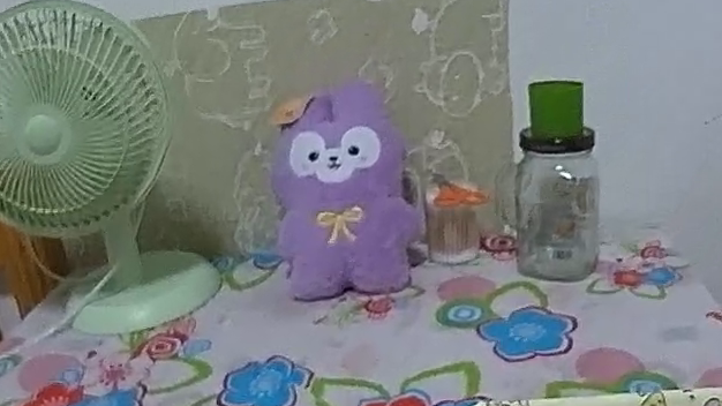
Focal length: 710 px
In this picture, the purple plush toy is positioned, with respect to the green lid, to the left.
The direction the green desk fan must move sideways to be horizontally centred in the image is right.
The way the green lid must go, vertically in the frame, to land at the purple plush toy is down.
